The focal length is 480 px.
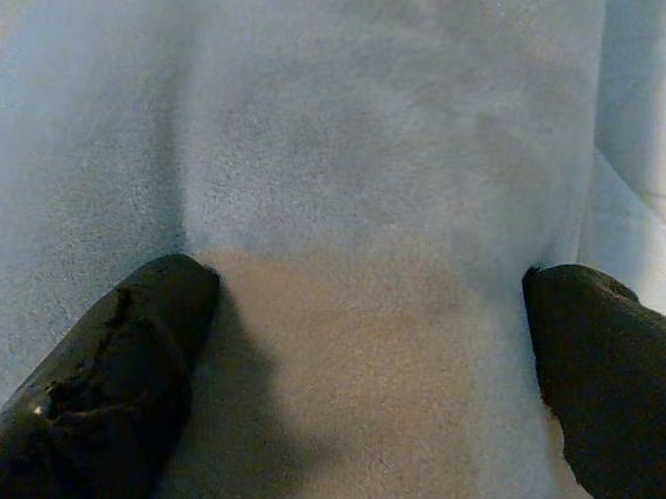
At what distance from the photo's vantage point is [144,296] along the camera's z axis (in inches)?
3.08

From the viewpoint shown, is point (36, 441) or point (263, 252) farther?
point (263, 252)

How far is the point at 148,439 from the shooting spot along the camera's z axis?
0.07 meters

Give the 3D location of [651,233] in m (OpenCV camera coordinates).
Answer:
(0.098, -0.005, 0.149)

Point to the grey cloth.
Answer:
(363,313)

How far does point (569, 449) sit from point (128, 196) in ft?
0.30

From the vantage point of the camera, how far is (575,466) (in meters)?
0.08

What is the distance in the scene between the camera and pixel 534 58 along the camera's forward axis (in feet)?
0.34

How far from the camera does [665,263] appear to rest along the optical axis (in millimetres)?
145

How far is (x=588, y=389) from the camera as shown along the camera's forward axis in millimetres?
78

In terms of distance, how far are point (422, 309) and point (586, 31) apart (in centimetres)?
7.8

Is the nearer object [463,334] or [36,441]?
[36,441]

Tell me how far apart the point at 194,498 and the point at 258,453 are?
1.2 cm

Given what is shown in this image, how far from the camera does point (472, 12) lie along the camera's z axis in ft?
0.33

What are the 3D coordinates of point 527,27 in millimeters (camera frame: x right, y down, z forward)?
(43, -49, 104)

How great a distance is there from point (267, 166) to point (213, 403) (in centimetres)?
4.5

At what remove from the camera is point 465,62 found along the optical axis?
0.323ft
